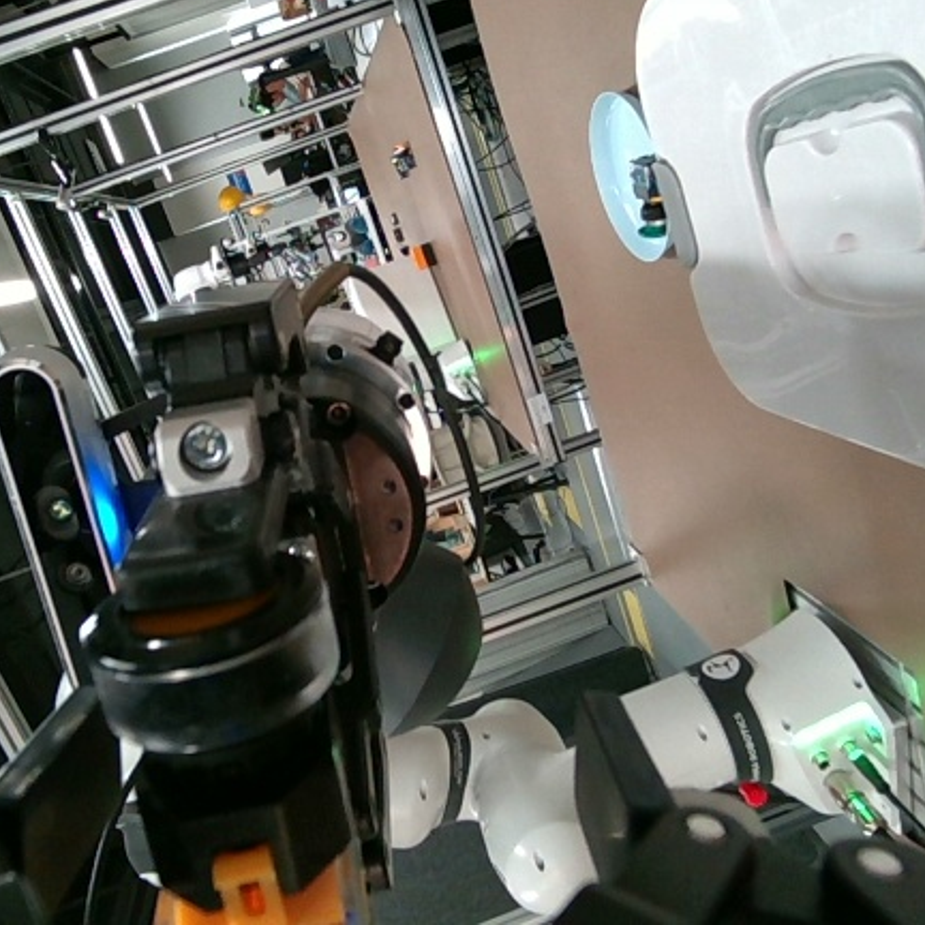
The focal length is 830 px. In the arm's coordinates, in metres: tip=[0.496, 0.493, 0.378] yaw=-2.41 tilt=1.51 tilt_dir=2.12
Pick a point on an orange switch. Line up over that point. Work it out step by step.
Orange switch: at (251, 891)
Where the gripper would land: (353, 716)
Gap right in the image ≈ 0.014 m (measured parallel to the ground, though from here the point appears left of the landing spot)
Gap up in the image ≈ 0.025 m (measured parallel to the ground, though from here the point appears below the landing spot)
Image right, in the arm's axes = (cos(yaw), sin(yaw)) = (cos(-2.41), sin(-2.41)) = (-0.744, -0.668)
Image up, in the arm's axes = (-sin(yaw), cos(yaw)) = (0.668, -0.744)
Move = gap right × image right + gap up × image up = 0.014 × (-0.744, -0.668) + 0.025 × (0.668, -0.744) = (0.006, -0.028) m
Goal = tip + move = (0.496, 0.493) + (0.006, -0.028) = (0.502, 0.465) m
Length of the move = √(0.006² + (-0.028)²) = 0.029 m
Lined up already (within 0.02 m)? 0.029 ≥ 0.02, so no
